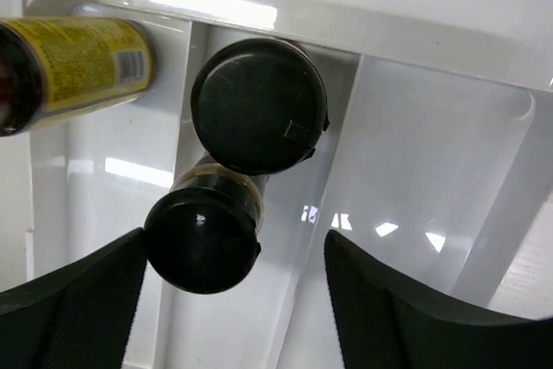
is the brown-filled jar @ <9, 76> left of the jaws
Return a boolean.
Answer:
True
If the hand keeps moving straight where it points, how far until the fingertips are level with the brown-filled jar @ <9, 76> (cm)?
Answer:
1.6cm
